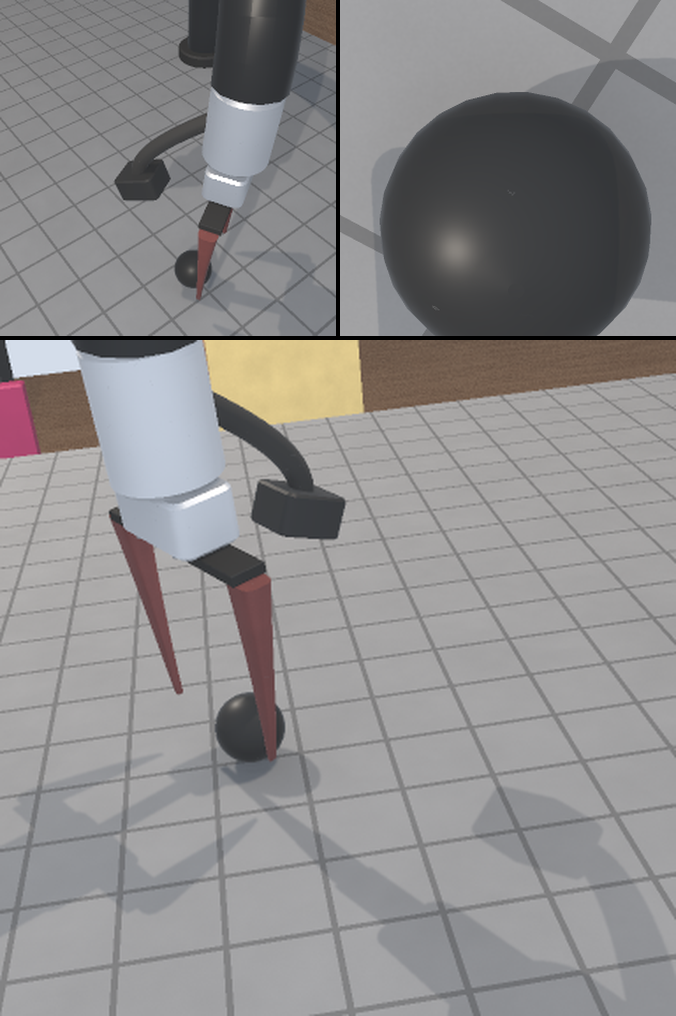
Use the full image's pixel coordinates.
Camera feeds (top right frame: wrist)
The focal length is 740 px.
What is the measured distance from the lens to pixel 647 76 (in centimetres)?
12.4

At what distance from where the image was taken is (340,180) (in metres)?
0.130

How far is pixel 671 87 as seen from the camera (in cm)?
12.5

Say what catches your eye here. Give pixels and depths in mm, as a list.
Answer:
- ball (515, 227): 91 mm

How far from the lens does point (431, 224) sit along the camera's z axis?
94 mm
